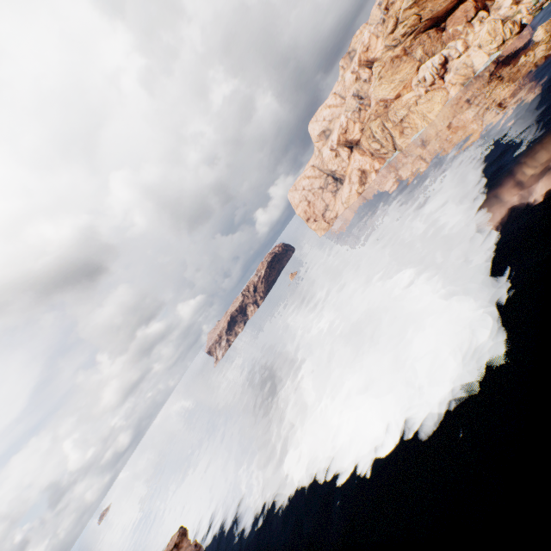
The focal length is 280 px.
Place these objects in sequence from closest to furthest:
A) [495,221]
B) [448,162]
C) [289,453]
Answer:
[495,221] < [289,453] < [448,162]

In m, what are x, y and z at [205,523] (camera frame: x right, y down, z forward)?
(-15.57, 55.11, 61.12)

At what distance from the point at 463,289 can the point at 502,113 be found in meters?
46.4

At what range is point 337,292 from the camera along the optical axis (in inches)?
3034

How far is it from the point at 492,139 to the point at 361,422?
192 ft

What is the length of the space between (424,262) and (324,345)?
28.1 meters

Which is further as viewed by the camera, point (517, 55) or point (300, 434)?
point (517, 55)

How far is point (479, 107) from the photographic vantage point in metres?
69.1

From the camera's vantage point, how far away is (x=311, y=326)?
7812cm

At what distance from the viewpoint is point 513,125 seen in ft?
167

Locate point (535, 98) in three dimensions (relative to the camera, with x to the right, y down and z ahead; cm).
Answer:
(4726, -3221, 5016)

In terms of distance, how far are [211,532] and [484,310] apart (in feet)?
217

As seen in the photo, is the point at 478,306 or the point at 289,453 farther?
the point at 289,453

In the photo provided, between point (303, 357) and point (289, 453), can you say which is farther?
point (303, 357)

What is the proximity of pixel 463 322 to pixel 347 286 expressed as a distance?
129 feet

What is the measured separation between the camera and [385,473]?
30.8m

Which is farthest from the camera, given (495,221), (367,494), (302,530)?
(495,221)

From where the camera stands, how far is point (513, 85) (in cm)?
6044

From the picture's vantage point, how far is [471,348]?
31000 millimetres

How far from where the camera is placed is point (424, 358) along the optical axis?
1411 inches

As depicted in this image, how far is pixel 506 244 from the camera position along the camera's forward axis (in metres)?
35.5

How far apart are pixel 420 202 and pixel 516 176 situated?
2396 cm

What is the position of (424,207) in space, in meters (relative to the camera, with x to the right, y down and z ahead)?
(33.47, -15.23, 62.09)
